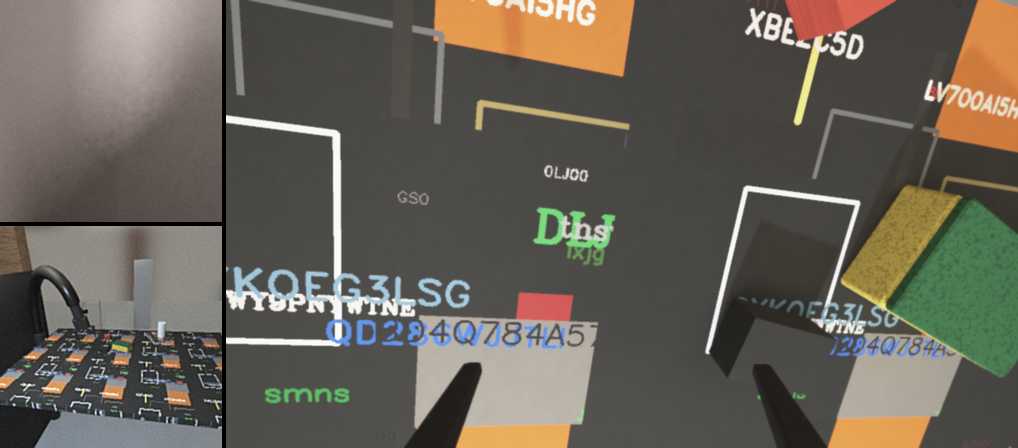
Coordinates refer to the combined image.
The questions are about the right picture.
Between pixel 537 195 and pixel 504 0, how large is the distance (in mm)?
75

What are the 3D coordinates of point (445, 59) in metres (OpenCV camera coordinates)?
(-0.066, -0.062, 0.155)

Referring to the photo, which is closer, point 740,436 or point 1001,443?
point 740,436

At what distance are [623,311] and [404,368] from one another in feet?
0.335

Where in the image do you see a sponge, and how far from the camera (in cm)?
(945, 274), 18.9 cm

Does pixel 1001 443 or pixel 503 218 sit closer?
pixel 503 218

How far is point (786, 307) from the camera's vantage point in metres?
0.220

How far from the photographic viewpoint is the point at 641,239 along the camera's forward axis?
19.2cm

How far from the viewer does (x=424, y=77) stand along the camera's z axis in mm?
155

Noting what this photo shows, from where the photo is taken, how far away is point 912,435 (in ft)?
0.887

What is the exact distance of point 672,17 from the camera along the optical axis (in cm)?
16.8

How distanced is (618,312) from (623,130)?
0.283 feet

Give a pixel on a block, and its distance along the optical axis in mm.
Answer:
[770, 345], 196 mm

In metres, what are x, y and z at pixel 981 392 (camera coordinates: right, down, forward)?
(0.239, 0.112, 0.273)

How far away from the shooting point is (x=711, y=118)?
0.183 meters

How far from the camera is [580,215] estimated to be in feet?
0.599

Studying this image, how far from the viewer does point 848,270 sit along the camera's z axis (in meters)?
0.218

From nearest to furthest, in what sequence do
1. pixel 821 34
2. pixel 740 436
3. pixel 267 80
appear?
pixel 267 80, pixel 821 34, pixel 740 436

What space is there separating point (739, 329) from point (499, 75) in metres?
0.156
